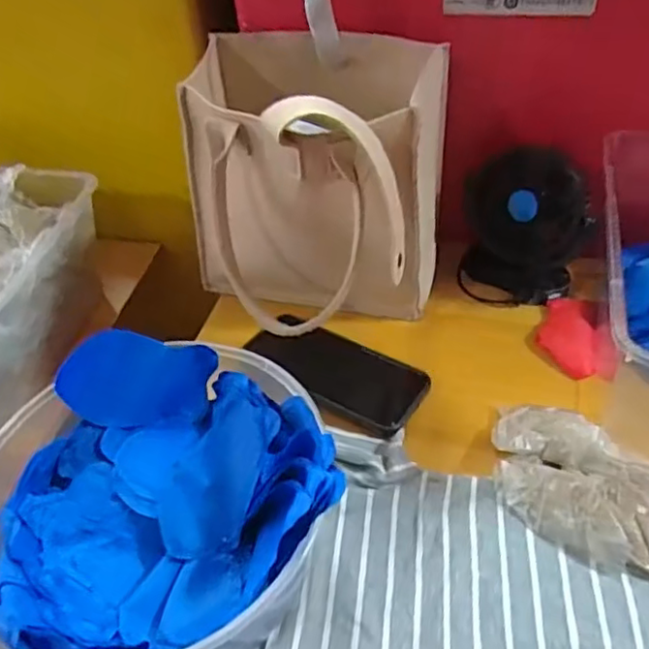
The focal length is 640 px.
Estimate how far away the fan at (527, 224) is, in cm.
60.8
